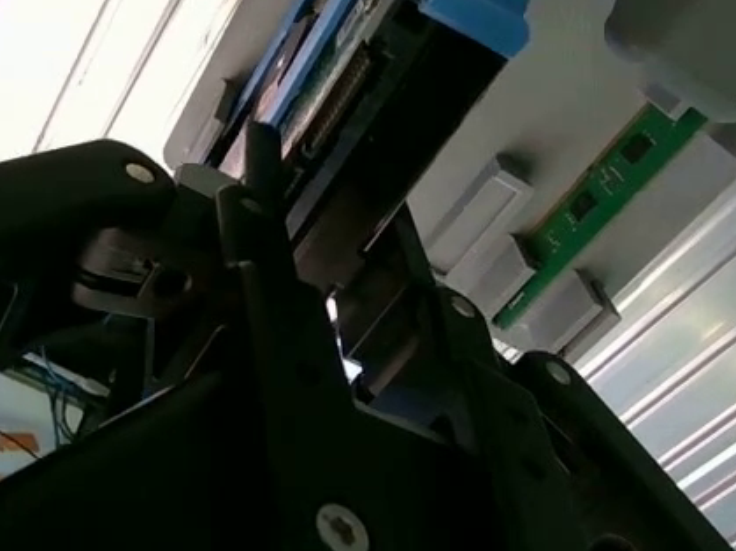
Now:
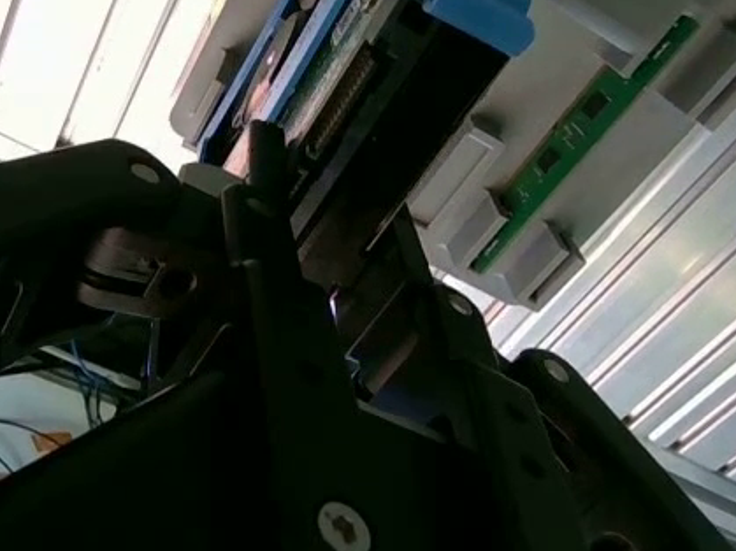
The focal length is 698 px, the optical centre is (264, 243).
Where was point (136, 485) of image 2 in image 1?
on the gripper
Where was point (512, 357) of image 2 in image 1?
hidden
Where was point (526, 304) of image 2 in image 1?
hidden
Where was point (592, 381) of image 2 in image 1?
hidden
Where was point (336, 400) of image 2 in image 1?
on the gripper
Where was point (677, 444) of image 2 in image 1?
hidden
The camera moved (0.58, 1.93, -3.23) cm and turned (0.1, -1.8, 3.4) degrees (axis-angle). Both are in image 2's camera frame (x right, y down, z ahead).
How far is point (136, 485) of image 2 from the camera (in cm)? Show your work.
In image 1: it moves with the camera, so can't triangulate
Depth: about 6.8 cm
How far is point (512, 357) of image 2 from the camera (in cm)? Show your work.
In image 1: hidden, so can't triangulate
Depth: about 39.2 cm
